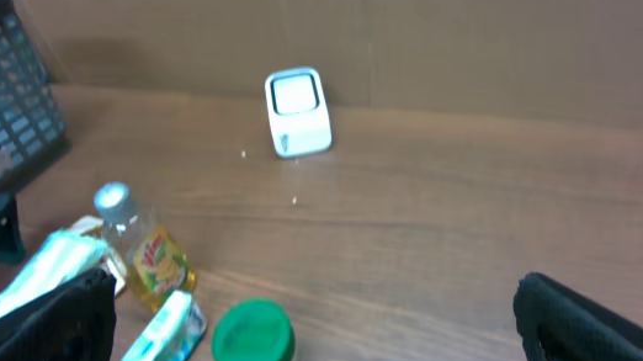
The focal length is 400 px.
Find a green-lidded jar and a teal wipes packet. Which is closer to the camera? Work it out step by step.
Green-lidded jar: pixel (253, 343), depth ≈ 31.9 cm
Teal wipes packet: pixel (160, 350), depth ≈ 36.3 cm
Compare the depths: 31.9 < 36.3
Answer: green-lidded jar
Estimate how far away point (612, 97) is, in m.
0.569
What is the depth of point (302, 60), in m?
0.706
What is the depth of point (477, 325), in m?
0.389
